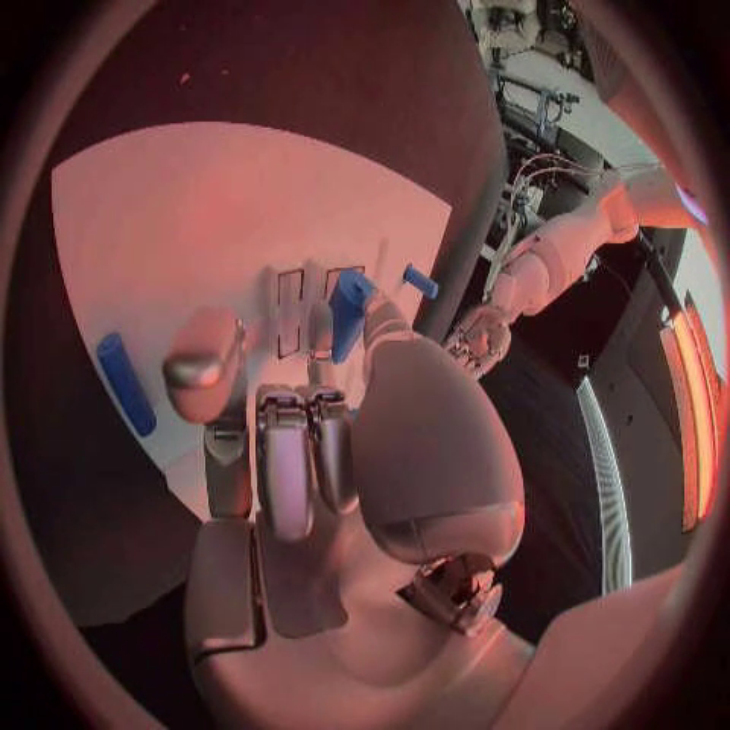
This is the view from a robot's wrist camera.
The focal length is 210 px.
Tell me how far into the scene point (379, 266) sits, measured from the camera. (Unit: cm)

Approx. 20.3 centimetres.

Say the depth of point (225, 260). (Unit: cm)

Approx. 9.3 centimetres.

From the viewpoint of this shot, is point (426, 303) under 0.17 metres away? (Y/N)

N.

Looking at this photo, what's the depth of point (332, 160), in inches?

Approx. 4.3 inches.

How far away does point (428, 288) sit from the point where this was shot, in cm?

Approx. 22.4 centimetres.

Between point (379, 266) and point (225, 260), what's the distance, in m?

Approx. 0.148 metres.

